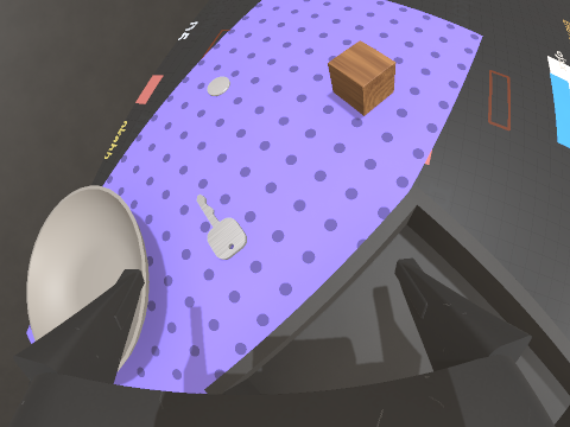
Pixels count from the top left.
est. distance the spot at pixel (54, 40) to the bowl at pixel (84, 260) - 48.2 centimetres
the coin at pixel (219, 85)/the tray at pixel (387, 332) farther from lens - the coin
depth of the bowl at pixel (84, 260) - 23.4 centimetres
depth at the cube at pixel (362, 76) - 18.1 centimetres
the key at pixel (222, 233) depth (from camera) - 20.7 centimetres
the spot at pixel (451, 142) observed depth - 18.8 centimetres
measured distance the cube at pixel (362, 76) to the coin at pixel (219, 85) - 13.7 centimetres
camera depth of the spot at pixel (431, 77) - 20.6 centimetres
